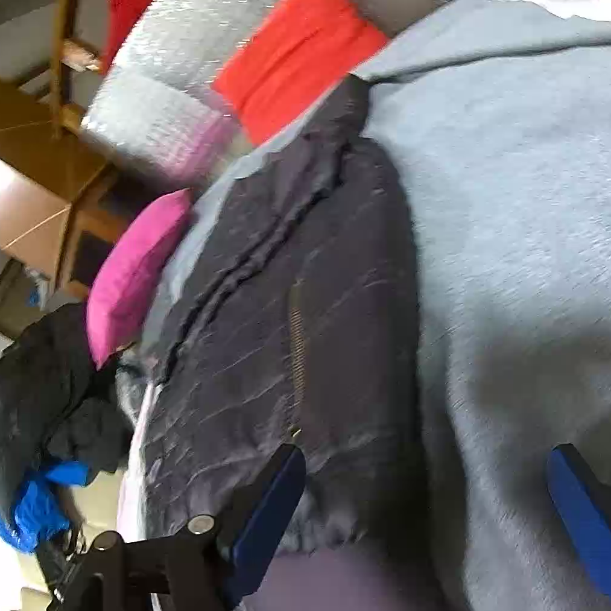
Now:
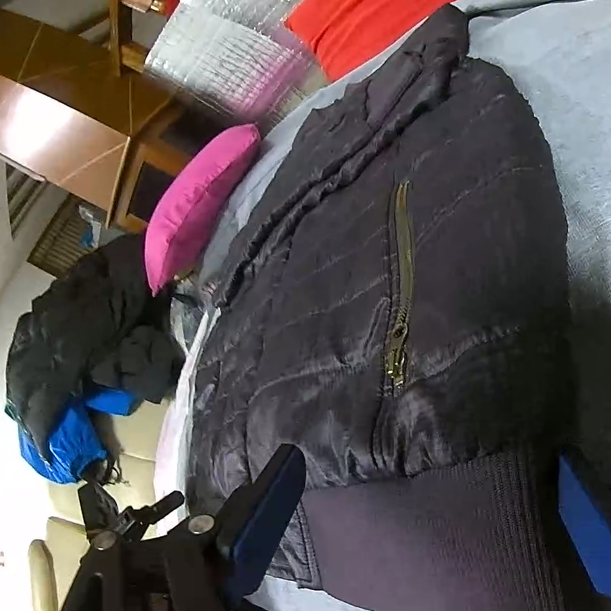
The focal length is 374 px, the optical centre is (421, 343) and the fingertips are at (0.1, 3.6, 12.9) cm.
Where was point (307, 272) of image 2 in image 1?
[224, 364]
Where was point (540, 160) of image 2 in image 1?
[402, 264]
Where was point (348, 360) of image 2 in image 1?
[261, 450]
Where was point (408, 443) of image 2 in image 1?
[303, 527]
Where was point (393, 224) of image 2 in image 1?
[290, 323]
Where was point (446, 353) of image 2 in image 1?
[327, 452]
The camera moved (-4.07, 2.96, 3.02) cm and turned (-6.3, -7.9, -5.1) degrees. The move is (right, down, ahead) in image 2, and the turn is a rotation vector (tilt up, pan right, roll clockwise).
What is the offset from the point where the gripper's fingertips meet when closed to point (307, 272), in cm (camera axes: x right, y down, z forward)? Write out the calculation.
In image 1: (224, 364)
Lens distortion: too large to triangulate
Depth by eye ≈ 28.3 cm
Right of the camera ≈ -9.0 cm
Down from the camera ≈ -5.6 cm
Offset = (right, down, depth) - fingertips = (-9.0, -5.6, 28.3) - (0.1, 3.6, 12.9) = (-9.1, -9.2, 15.4) cm
Would the fingertips close on that exact spot? no
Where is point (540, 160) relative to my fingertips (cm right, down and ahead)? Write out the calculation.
In image 1: (402, 264)
Lens distortion: too large to triangulate
Depth by eye ≈ 16.4 cm
Right of the camera ≈ 5.9 cm
Down from the camera ≈ -9.2 cm
Offset = (right, down, depth) - fingertips = (5.9, -9.2, 16.4) - (0.1, 3.6, 12.9) = (5.8, -12.8, 3.5) cm
Would the fingertips close on that exact spot? no
